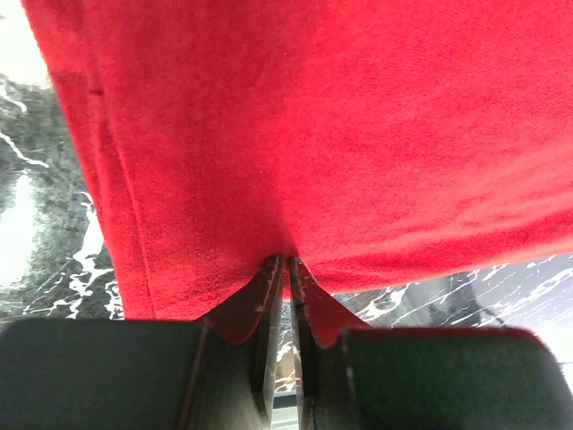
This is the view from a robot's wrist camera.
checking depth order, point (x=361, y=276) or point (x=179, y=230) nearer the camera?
point (x=179, y=230)
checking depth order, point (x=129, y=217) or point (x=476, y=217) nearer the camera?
point (x=129, y=217)
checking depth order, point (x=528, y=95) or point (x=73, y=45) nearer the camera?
point (x=73, y=45)
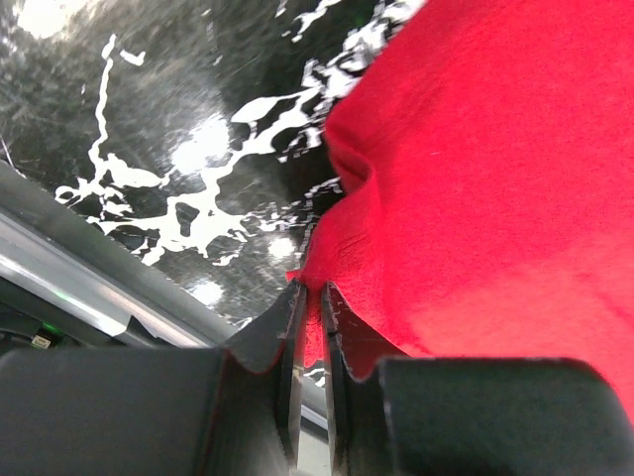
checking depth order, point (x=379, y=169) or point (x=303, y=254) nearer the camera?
point (x=379, y=169)
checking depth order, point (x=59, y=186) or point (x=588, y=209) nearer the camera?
point (x=59, y=186)
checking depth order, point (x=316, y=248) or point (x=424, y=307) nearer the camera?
point (x=316, y=248)
